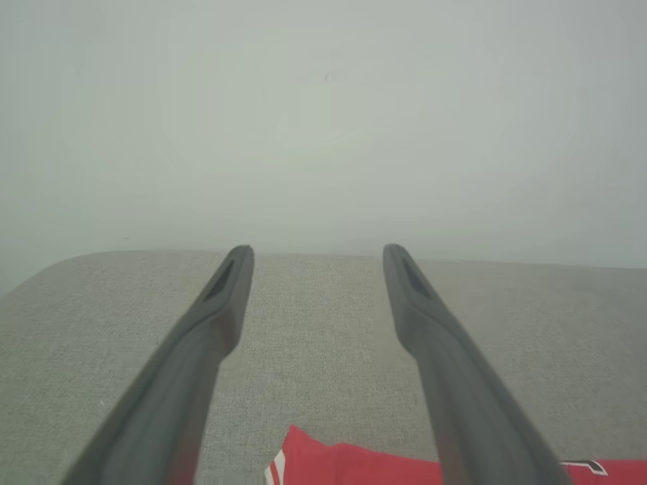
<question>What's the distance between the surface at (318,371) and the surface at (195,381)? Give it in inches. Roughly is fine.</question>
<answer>~9 inches</answer>
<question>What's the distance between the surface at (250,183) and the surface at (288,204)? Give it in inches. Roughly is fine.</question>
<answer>~3 inches</answer>
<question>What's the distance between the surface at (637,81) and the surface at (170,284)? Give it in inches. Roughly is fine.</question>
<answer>~32 inches</answer>
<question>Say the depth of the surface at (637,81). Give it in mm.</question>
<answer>~543 millimetres</answer>
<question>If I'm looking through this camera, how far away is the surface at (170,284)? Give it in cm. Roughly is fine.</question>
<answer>~40 centimetres</answer>
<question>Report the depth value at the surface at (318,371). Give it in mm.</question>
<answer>~289 millimetres</answer>
